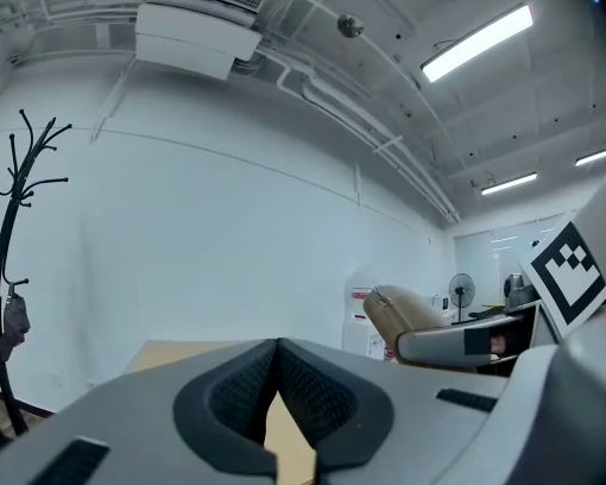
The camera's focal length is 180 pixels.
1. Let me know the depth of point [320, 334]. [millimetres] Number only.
1628
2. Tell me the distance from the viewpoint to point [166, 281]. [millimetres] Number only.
976
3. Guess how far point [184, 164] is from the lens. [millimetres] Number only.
1188
